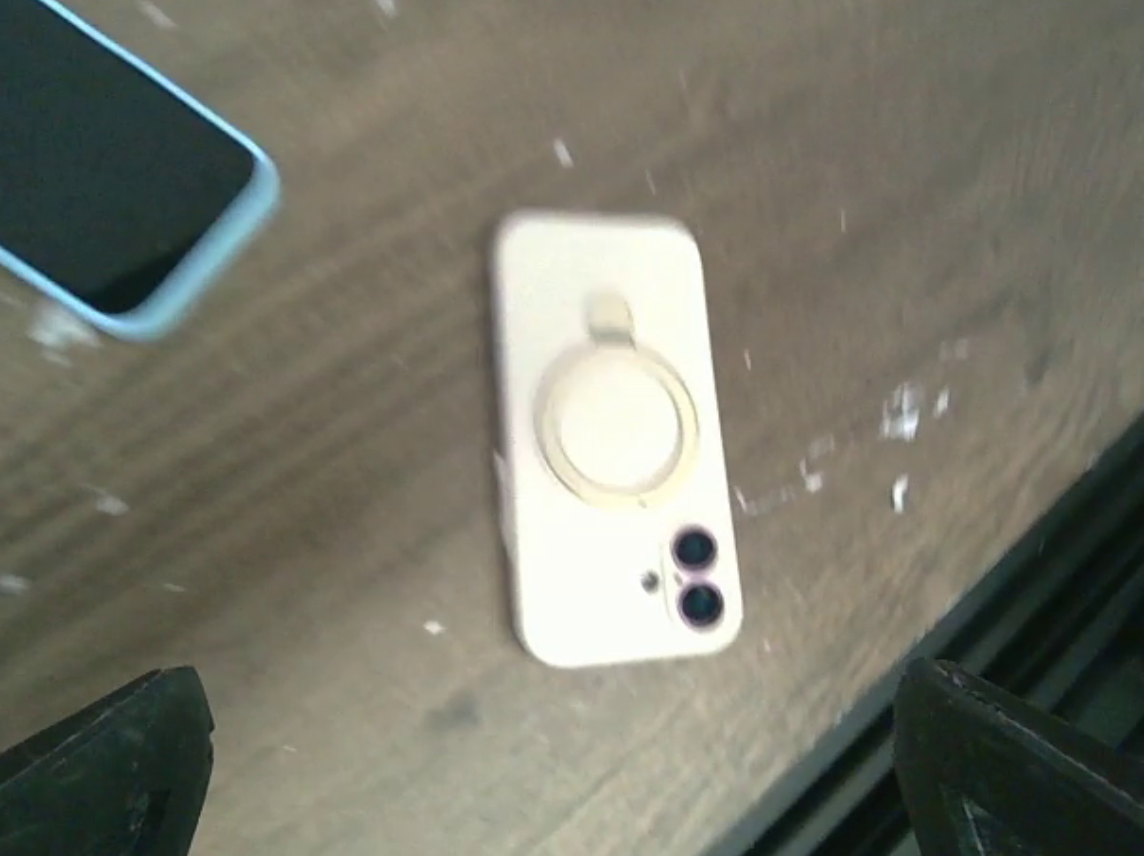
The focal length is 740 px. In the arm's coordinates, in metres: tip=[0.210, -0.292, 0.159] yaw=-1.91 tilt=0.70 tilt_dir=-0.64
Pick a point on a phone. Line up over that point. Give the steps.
Phone: pixel (82, 172)
Spot straight below the gripper: (437, 651)
Error right in the image ≈ -0.113 m
Error up in the image ≈ 0.142 m
Image right, in the arm's axes = (cos(yaw), sin(yaw)) = (cos(-1.91), sin(-1.91)) = (-0.333, -0.943)
Image up, in the arm's axes = (-sin(yaw), cos(yaw)) = (0.943, -0.333)
Move = error right × image right + error up × image up = -0.113 × (-0.333, -0.943) + 0.142 × (0.943, -0.333) = (0.172, 0.059) m
Target = tip + move = (0.210, -0.292) + (0.172, 0.059) = (0.382, -0.233) m
Distance to move = √(0.172² + 0.059²) = 0.182 m
Lined up to begin with (within 0.02 m)? 0.182 ≥ 0.02, so no
